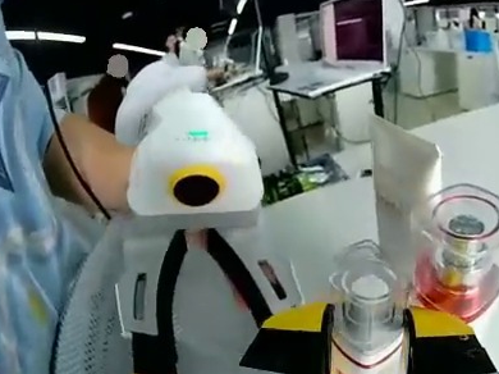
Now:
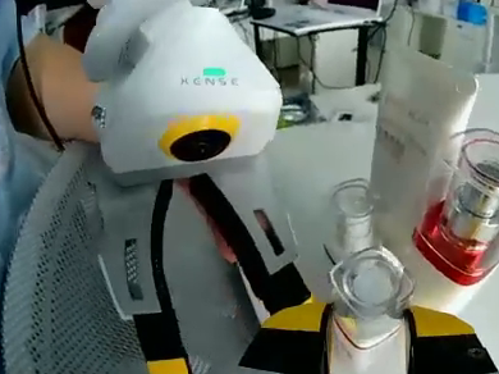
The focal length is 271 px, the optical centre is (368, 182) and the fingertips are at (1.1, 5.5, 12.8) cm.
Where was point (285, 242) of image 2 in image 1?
[288, 289]
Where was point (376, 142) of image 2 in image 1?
[377, 206]
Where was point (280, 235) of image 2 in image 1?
[283, 282]
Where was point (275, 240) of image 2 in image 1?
[278, 287]
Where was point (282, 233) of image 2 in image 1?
[284, 281]
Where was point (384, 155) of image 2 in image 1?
[384, 216]
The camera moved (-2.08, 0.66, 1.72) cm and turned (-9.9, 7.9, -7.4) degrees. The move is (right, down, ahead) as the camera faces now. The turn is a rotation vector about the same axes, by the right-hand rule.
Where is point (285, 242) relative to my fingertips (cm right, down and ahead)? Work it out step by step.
In image 1: (288, 289)
Lens distortion: too large to triangulate
Estimated depth ~ 13.9 cm
Right of the camera ~ -4.5 cm
Down from the camera ~ 3.3 cm
From the fingertips = (right, down, depth) - fingertips = (-4.5, 3.3, 13.9) - (1.1, 5.5, 12.8) = (-5.6, -2.2, 1.1) cm
Is that point where the fingertips would close? no
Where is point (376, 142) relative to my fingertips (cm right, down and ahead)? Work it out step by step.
In image 1: (377, 206)
Lens distortion: small
With the camera's turn undone = (377, 206) rotated by (9.9, -7.9, 7.4) degrees = (339, 158)
Shift in x = 339 - 376 = -37 px
Pixels from centre = 339 - 368 = -29 px
Depth = (focal length * move right - pixels from centre * move ahead) / shift = (271 * (-2.08) - (-29) * 1.72) / (-37) = (-563.68 - (-49.88)) / (-37) = -513.8 / (-37) = 13.9 cm
Right of the camera = (x - centre x) * depth / focal length = (376 - 368) * 13.9 / 271 = 0.4 cm
Down from the camera = (y - centre y) * depth / focal length = (142 - 182) * 13.9 / 271 = -2.1 cm
From the fingertips = (right, down, depth) - fingertips = (0.4, -2.1, 13.9) - (1.1, 5.5, 12.8) = (-0.7, -7.6, 1.1) cm
Is that point where the fingertips would close? no
